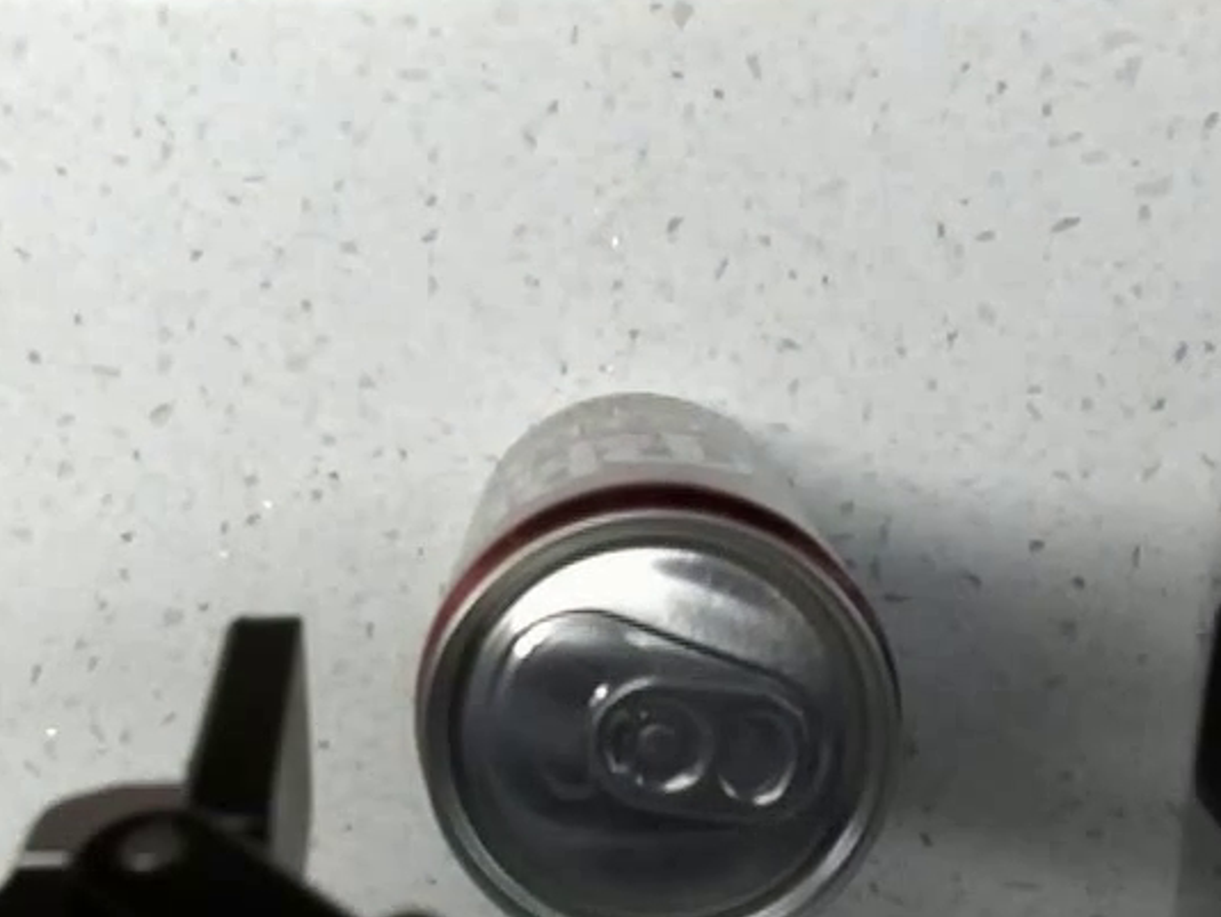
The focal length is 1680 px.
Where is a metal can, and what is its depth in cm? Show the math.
Pixel: (657, 668)
Endpoints: (441, 826), (833, 557)
Size in the image = sqrt((833 - 441)^2 + (826 - 557)^2) = 475 px
Actual size: about 5.5 cm
Depth = focal length * actual size / size in the image = 1680 * 5.5 / 475 = 19.5 cm
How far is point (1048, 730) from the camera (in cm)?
28.7
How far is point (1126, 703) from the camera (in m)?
0.285
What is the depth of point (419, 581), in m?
0.293
